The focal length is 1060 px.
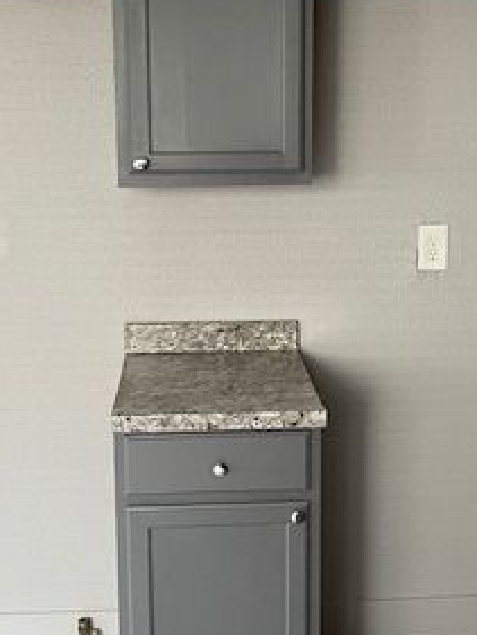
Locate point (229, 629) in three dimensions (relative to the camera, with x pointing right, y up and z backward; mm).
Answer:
(-21, -734, -2471)

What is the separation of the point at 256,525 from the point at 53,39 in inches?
52.7

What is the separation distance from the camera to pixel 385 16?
2.75 meters

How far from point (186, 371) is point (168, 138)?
598 mm

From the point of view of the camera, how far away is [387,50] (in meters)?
2.77

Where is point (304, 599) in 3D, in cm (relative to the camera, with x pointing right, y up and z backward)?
(15, -66, -247)

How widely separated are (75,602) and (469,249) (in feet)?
4.92

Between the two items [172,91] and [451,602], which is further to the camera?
[451,602]

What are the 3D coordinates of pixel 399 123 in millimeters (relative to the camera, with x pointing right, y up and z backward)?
(425, 515, -2812)

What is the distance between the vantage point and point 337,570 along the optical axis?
120 inches

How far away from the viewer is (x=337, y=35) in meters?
2.75

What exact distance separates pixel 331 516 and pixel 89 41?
1.46 metres

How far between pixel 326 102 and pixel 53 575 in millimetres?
1528

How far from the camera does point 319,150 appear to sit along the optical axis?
9.22 ft

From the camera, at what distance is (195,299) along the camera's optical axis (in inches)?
113

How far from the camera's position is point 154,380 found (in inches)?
104

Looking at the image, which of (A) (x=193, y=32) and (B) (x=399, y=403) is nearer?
(A) (x=193, y=32)

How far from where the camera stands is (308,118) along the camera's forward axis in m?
2.52

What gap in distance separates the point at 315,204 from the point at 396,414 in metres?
0.64

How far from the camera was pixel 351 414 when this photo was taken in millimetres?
2974

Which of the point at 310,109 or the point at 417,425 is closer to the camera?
the point at 310,109
